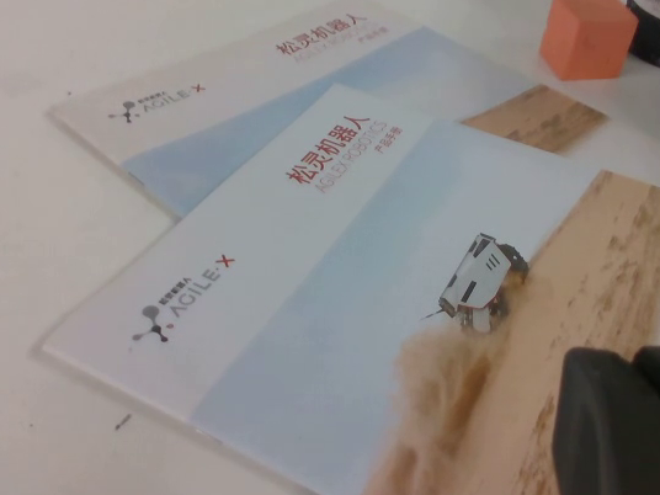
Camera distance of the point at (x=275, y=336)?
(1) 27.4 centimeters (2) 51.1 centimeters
1
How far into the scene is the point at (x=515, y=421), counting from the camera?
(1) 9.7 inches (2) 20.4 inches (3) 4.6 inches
1
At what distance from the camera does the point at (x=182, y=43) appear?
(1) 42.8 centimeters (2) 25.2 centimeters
1
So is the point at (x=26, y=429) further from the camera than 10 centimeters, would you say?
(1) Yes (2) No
1
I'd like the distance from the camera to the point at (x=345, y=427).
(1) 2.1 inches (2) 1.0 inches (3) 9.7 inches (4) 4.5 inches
3
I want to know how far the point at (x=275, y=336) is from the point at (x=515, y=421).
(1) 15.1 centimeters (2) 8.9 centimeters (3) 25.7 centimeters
2
